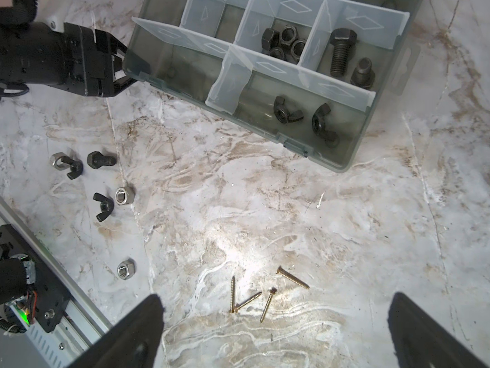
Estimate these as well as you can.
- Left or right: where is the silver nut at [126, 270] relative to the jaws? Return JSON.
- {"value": "left"}
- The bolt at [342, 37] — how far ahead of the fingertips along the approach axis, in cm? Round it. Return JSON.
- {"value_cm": 20}
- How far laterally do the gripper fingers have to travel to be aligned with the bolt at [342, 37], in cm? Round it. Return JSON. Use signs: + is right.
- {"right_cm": 7}
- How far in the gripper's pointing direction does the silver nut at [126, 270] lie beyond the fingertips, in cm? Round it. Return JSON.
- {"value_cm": 17}
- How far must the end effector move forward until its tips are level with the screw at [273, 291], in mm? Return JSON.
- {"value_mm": 122}
